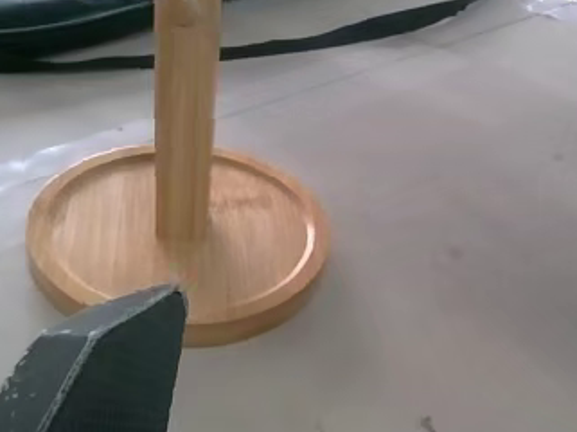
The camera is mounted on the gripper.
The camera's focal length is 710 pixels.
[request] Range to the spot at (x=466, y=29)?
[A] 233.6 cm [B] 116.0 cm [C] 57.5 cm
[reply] C
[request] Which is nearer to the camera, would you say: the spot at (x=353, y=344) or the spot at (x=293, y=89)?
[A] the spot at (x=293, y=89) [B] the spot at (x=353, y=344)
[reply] B
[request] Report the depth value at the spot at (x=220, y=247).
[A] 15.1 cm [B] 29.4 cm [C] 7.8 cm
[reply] B
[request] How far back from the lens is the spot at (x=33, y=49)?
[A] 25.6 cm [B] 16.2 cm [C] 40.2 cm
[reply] C
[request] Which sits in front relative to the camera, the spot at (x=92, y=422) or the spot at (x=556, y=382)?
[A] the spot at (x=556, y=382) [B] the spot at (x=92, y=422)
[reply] B
